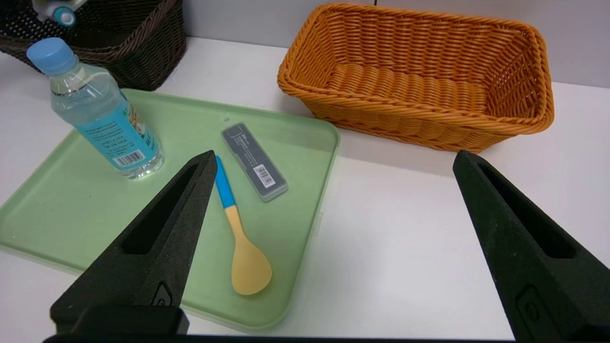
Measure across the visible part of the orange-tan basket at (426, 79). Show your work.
Real size ≈ 29.3 cm
Opposite edges: (281, 64), (551, 92)
Size in pixels = √((551 - 281)² + (92 - 64)²) = 271 px
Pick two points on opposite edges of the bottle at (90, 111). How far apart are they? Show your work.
Real size ≈ 6.1 cm
Opposite edges: (75, 128), (116, 84)
Size in pixels = √((116 - 75)² + (128 - 84)²) = 60 px
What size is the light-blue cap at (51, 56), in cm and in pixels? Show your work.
Real size ≈ 3.2 cm
Opposite edges: (39, 69), (65, 43)
Size in pixels = √((65 - 39)² + (69 - 43)²) = 37 px
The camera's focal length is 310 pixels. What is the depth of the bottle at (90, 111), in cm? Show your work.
Distance from the camera = focal length × real size / size in pixels = 310 × 6.1 / 60 = 31.5 cm
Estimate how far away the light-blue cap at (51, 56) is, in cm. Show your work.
Distance from the camera = focal length × real size / size in pixels = 310 × 3.2 / 37 = 26.8 cm
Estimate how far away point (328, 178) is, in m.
0.370
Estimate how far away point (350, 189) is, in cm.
37.1
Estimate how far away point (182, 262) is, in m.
0.086
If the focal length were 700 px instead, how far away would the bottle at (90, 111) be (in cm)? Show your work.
Distance from the camera = focal length × real size / size in pixels = 700 × 6.1 / 60 = 71.2 cm
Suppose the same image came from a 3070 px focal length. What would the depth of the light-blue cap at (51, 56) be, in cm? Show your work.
Distance from the camera = focal length × real size / size in pixels = 3070 × 3.2 / 37 = 265.5 cm
